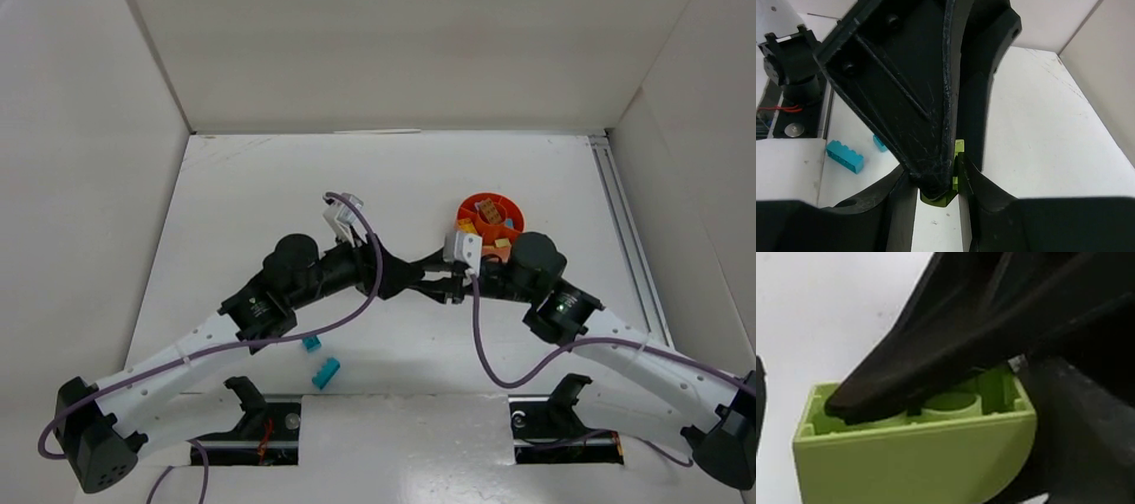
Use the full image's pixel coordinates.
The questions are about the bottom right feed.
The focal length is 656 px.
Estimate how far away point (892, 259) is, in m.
0.585
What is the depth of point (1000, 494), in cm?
14.3
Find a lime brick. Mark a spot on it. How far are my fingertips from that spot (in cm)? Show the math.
Where the fingertips would meet: at (893, 369), depth ≈ 14.9 cm
Lime brick: at (912, 464), depth ≈ 13.1 cm
Ahead = object depth − fingertip depth = 13.1 − 14.9 = -1.8 cm
Right of the fingertips ≈ 0.4 cm
Down from the fingertips ≈ 1.7 cm
Straight-line distance = √(ahead² + right² + down²) = √((-1.8)² + 0.4² + 1.7²) = 2.5 cm
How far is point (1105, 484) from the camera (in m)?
0.091
